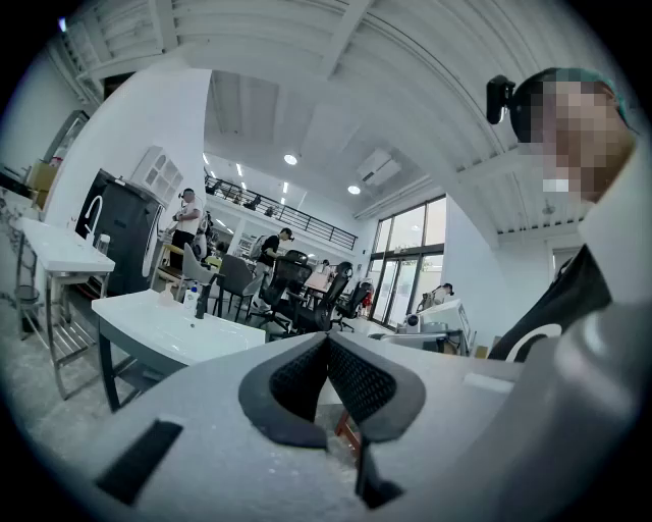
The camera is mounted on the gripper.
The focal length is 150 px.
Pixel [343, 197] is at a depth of 7.25 metres.
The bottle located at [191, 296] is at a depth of 0.59 metres.
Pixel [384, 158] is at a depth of 4.42 metres.
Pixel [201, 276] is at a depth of 1.07 metres.
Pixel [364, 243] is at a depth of 7.17 metres.
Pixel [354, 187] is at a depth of 6.01 metres.
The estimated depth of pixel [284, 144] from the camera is 5.30 metres.
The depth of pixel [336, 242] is 7.43 metres.
